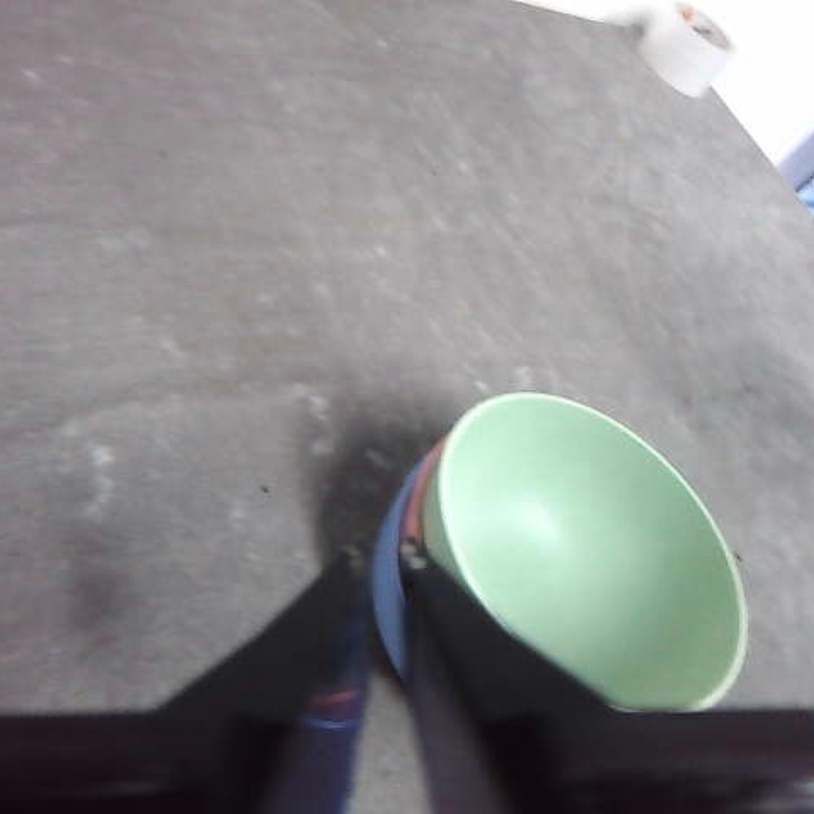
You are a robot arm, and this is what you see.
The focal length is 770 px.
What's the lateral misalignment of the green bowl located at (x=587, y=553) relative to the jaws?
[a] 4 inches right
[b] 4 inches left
[a]
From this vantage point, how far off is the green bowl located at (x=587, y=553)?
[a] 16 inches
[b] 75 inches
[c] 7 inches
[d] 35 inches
[a]
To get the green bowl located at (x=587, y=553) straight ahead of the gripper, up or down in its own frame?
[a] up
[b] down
[b]
